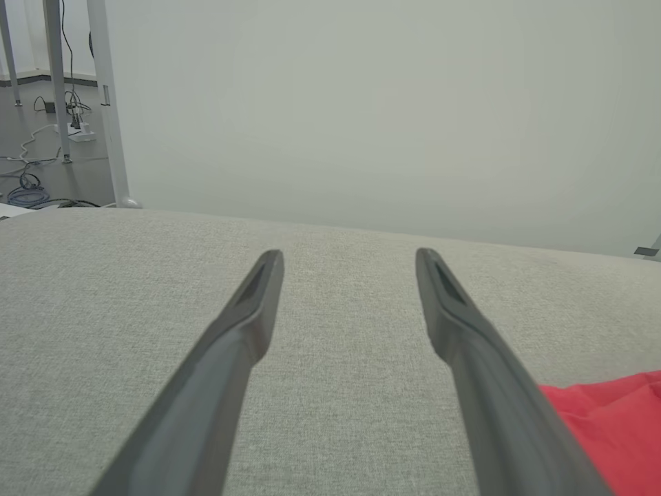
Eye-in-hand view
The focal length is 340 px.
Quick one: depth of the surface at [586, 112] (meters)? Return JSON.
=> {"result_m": 0.589}
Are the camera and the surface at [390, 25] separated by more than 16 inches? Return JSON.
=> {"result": true}
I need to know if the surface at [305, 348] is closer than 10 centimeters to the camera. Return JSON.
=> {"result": false}
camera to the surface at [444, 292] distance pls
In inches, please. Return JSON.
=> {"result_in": 3.4}
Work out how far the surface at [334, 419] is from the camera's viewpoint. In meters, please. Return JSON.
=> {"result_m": 0.219}
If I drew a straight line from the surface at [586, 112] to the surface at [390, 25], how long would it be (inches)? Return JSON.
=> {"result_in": 15.7}
